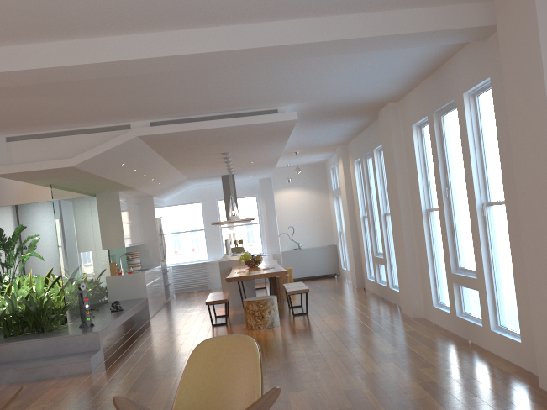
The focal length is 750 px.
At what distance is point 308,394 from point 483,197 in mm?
2337

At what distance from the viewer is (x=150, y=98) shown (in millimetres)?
7242

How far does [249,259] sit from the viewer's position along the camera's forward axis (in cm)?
1233

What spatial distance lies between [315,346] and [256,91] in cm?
280

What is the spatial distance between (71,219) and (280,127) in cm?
392

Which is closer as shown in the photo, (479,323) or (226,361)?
(226,361)

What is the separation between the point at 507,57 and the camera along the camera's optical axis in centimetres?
509

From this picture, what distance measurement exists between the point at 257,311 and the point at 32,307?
2.82m

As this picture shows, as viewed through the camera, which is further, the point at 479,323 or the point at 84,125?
the point at 84,125

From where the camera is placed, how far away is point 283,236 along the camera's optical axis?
701 inches

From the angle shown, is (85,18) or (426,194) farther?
(426,194)

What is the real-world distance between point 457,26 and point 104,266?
924 cm

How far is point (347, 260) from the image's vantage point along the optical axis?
52.4 feet

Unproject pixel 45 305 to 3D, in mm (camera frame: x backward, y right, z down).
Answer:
(-9346, -2805, 1242)

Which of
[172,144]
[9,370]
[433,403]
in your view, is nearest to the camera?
[433,403]

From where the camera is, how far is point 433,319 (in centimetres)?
867

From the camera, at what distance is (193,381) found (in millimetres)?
4382

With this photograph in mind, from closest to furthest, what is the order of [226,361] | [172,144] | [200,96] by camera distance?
1. [226,361]
2. [200,96]
3. [172,144]

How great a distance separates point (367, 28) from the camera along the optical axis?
534cm

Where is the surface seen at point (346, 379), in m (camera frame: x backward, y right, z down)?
(-6.23, 0.62, 1.47)

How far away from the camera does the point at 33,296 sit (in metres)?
10.0

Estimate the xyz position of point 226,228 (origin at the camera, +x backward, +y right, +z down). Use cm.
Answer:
(-1841, -115, 57)

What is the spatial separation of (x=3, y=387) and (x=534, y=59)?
626cm
